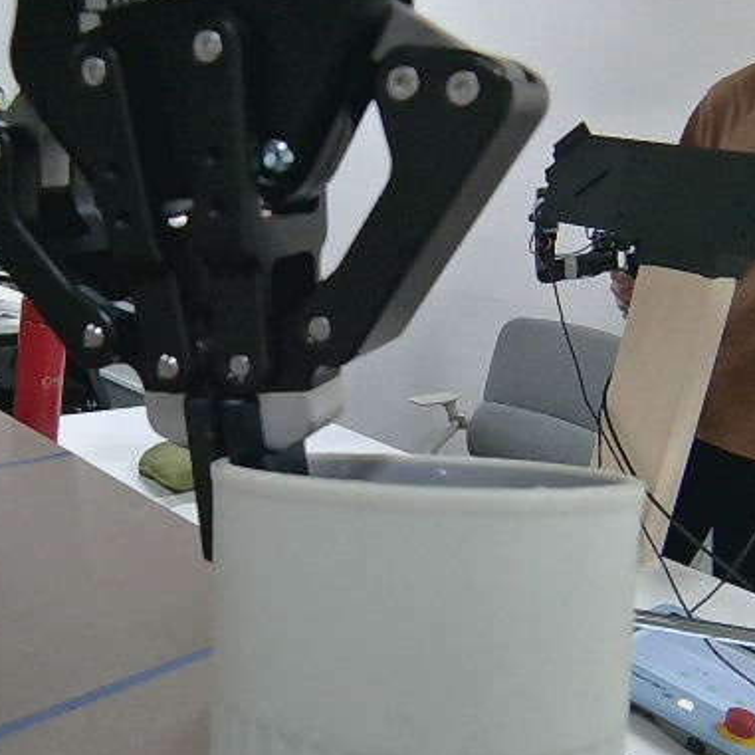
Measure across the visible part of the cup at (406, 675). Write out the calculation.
Actual span: about 8.3 cm
Endpoints: (215, 670), (627, 681)
Apparent span = sqrt((627 - 215)^2 + (681 - 670)^2) = 412 px
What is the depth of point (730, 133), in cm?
162.5
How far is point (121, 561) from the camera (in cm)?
81.4
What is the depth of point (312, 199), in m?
0.19
